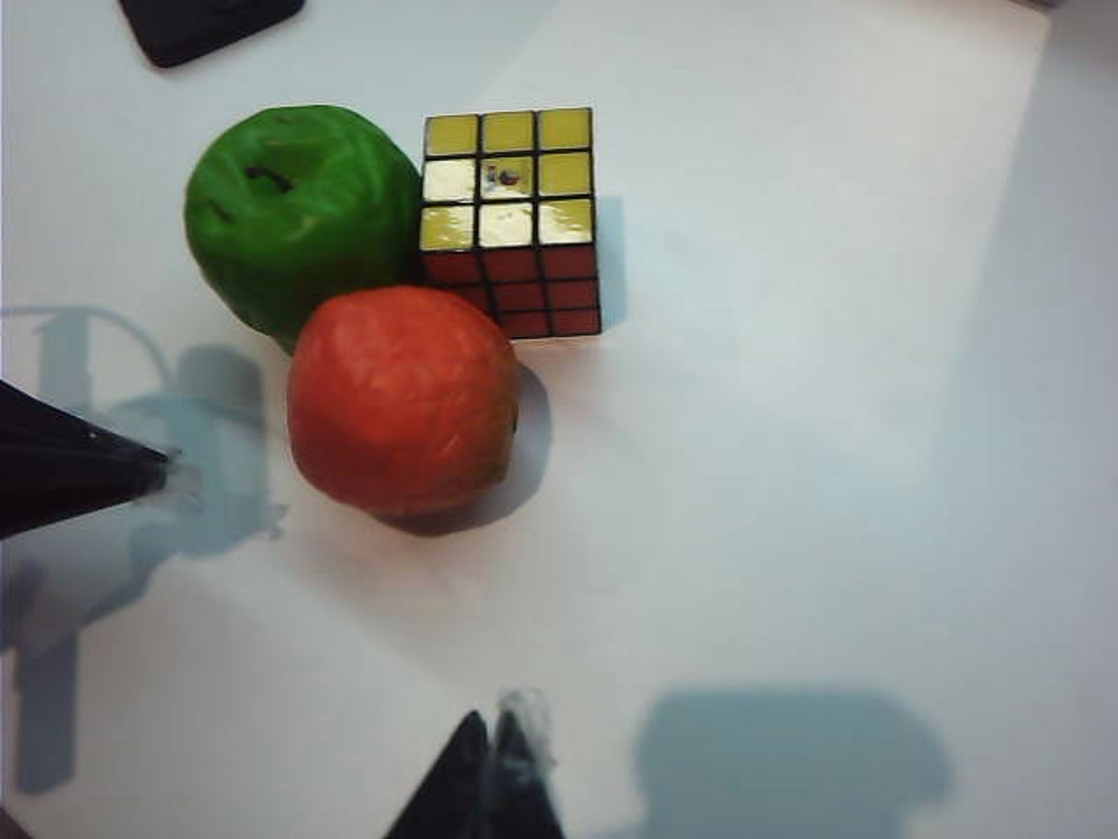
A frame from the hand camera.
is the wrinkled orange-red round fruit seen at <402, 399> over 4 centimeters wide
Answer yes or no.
Yes
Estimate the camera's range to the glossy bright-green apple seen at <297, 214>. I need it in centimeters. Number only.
24.4
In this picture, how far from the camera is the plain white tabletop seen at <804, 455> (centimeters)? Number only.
27.6
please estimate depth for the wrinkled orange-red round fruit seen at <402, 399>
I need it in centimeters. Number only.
21.4
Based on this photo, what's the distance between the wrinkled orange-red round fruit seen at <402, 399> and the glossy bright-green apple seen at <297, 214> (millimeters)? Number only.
75
